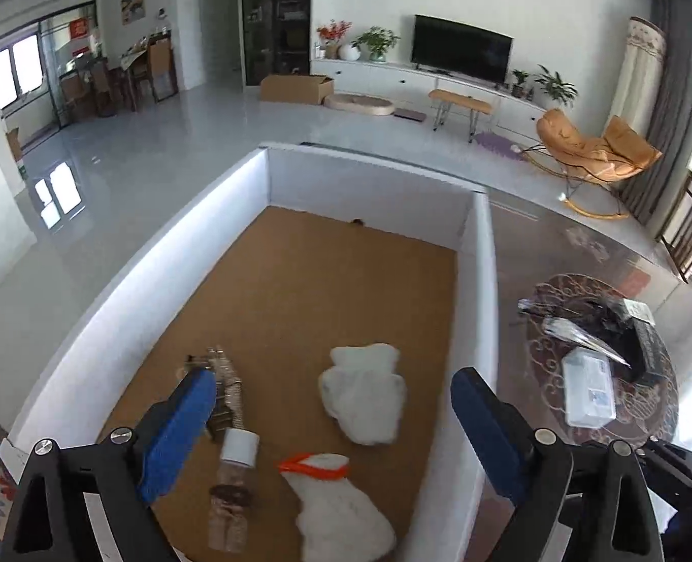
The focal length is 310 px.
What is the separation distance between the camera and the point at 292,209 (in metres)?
0.43

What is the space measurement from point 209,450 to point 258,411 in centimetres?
5.4

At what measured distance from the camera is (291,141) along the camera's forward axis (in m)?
1.92

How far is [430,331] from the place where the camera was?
31.0 cm

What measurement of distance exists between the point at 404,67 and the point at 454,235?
2.64 metres

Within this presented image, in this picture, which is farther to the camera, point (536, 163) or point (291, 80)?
point (291, 80)

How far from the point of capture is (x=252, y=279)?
1.107ft

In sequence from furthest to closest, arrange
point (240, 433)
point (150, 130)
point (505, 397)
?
point (150, 130) → point (505, 397) → point (240, 433)

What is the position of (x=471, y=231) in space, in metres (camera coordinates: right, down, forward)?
(0.136, -0.054, 0.318)

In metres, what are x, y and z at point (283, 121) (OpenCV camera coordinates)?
(-0.475, -1.250, 2.189)

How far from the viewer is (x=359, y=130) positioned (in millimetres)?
2077

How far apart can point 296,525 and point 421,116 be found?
2806 millimetres

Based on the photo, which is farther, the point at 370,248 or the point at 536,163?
the point at 536,163

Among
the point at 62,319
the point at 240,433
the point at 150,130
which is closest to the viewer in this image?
the point at 240,433

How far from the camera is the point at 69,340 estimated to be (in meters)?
0.17

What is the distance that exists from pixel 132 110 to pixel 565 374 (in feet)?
14.86

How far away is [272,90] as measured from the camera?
244.3 cm

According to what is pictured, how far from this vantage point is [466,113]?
2.21 m

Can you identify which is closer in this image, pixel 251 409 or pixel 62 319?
pixel 251 409

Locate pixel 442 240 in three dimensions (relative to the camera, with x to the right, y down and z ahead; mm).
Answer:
(129, -54, 401)

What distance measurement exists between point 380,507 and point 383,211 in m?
0.34

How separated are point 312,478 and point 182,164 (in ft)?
6.86

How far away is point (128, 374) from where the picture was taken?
231 mm
